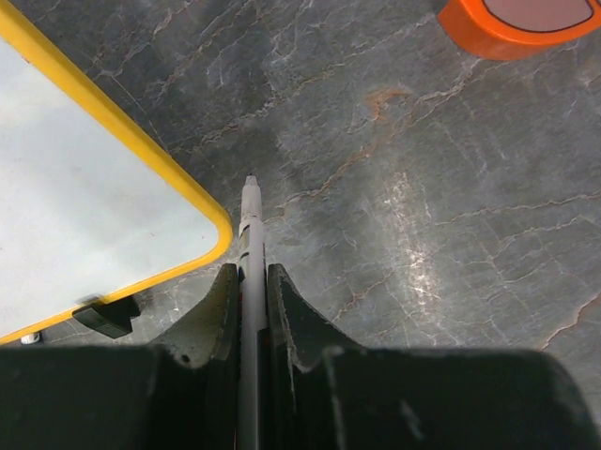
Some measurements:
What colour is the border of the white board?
The border of the white board is yellow.

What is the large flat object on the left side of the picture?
A white board with a coloured border

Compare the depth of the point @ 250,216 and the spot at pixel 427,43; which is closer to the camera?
point @ 250,216

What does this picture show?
A gripper with dark jaws holds a slim, pale, pen-like object above a grey, veined stone-look surface, with a yellow-edged white board on the left and part of an orange object at the top right.

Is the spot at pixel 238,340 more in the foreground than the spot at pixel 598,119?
yep

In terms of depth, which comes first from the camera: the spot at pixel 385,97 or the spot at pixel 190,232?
spot at pixel 190,232

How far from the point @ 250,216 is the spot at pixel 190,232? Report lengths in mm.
27

